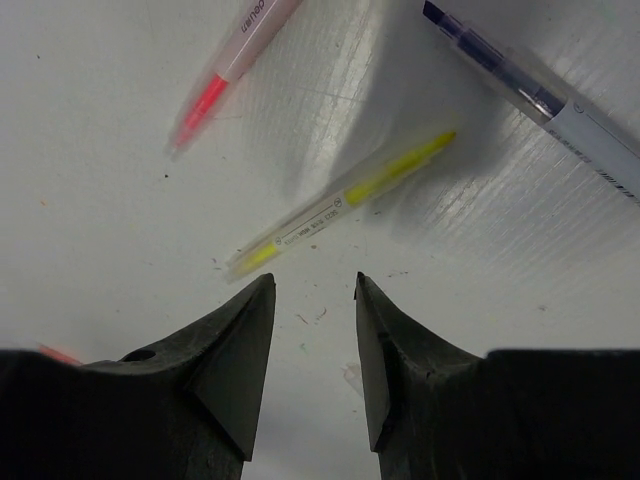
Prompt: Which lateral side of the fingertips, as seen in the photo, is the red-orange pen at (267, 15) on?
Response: left

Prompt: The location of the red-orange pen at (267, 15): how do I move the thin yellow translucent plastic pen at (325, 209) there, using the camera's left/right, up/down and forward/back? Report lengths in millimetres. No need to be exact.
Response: left by 17 millimetres, up by 55 millimetres, back by 50 millimetres

